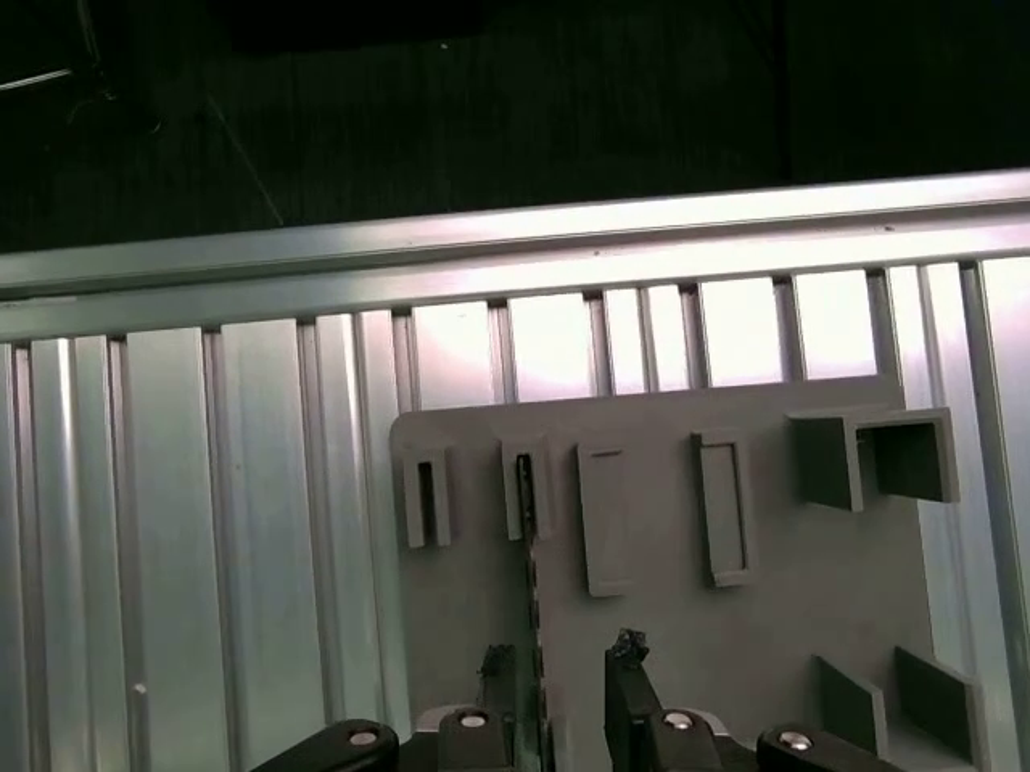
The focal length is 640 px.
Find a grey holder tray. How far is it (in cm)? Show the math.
Position in the image: (720, 521)
Opposite edges: (406, 614), (923, 574)
Apparent size = √((923 - 406)² + (614 - 574)²) = 519 px
Physical size ≈ 20.8 cm
Depth = focal length · physical size / apparent size = 640 · 20.8 / 519 = 25.6 cm
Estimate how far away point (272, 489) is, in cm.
25.8
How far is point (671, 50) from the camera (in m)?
1.096
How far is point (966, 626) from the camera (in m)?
0.260
